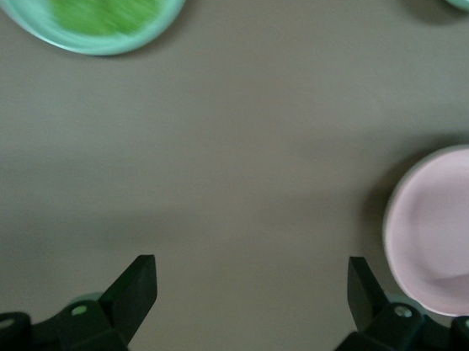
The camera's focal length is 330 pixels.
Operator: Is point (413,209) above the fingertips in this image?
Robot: yes
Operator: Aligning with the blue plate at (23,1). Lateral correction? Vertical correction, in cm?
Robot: left by 24.7; up by 20.3
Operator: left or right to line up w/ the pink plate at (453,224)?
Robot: right
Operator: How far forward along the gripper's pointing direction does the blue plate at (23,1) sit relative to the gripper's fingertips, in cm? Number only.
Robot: 18.8
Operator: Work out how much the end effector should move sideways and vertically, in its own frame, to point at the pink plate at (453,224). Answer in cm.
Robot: right by 22.9; down by 4.4
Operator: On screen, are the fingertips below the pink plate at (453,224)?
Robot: yes
